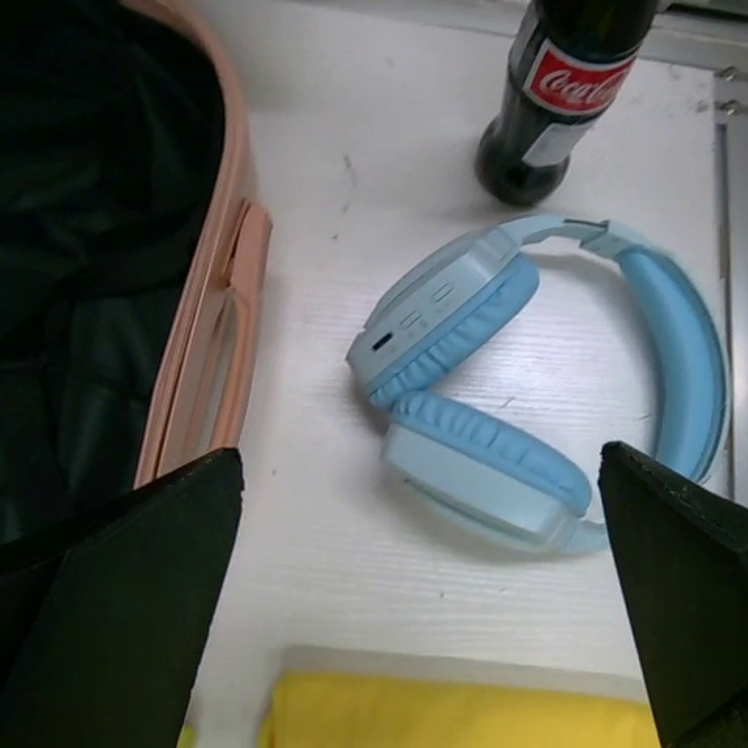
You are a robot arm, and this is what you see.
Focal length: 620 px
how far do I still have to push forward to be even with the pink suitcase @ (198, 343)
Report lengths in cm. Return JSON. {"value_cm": 10.0}
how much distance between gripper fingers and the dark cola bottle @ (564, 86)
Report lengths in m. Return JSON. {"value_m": 0.222}
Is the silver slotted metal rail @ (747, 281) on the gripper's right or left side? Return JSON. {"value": "right"}
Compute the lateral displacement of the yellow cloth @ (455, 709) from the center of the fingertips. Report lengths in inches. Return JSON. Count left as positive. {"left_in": -0.5}
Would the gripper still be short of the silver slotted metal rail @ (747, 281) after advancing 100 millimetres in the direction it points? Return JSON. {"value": true}
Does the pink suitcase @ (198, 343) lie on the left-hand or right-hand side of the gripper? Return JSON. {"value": "left"}
